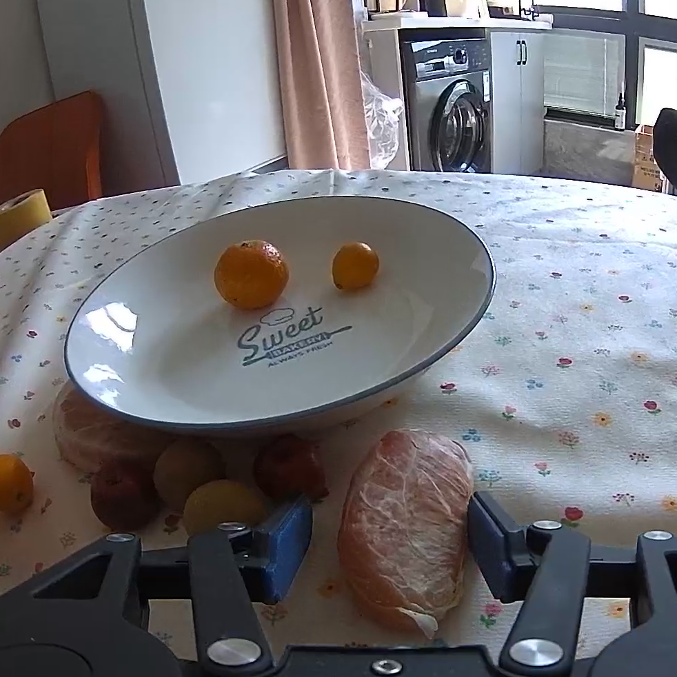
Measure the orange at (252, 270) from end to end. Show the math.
True size ≈ 3.8 cm
Edge pixels: (235, 306), (267, 242)
Size in pixels = √((267 − 235)² + (306 − 242)²) = 72 px
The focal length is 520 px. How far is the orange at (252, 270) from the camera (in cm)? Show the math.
Depth = focal length × true size / size in pixels = 520 × 3.8 / 72 = 27.4 cm
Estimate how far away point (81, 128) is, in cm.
89.8
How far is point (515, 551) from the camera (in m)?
0.096
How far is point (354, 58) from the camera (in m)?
1.124
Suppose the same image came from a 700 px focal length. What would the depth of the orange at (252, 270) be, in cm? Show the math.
Depth = focal length × true size / size in pixels = 700 × 3.8 / 72 = 36.9 cm
